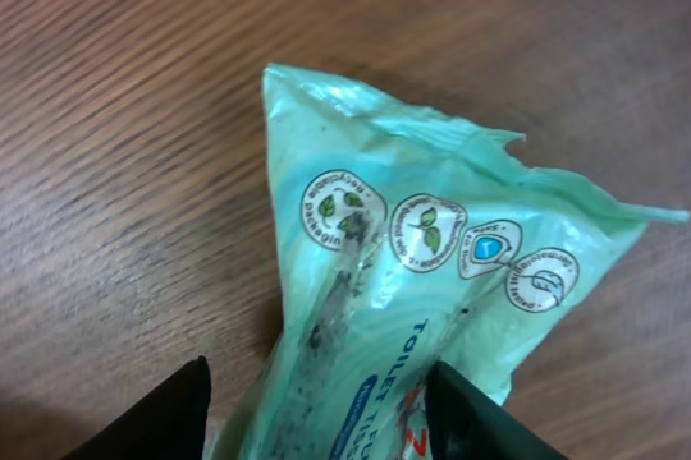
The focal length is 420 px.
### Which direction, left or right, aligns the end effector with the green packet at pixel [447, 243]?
right

